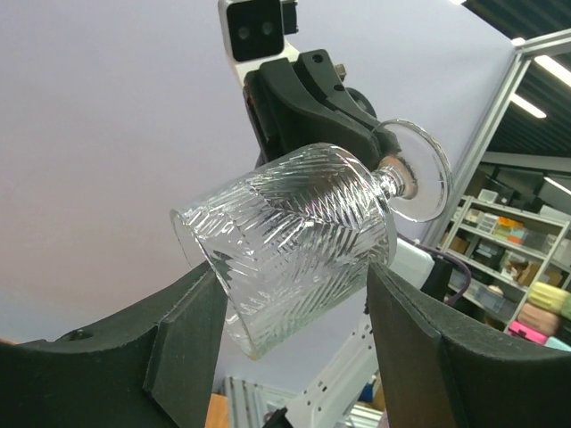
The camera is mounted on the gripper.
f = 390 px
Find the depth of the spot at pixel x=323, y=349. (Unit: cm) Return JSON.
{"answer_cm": 88.5}
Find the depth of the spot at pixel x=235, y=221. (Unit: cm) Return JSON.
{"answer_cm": 13.8}
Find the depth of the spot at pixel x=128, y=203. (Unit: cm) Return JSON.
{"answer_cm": 73.4}
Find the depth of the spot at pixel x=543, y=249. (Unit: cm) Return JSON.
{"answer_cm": 396.1}
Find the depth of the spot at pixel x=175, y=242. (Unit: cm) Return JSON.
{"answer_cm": 76.8}
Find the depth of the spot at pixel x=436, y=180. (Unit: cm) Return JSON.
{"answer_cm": 17.9}
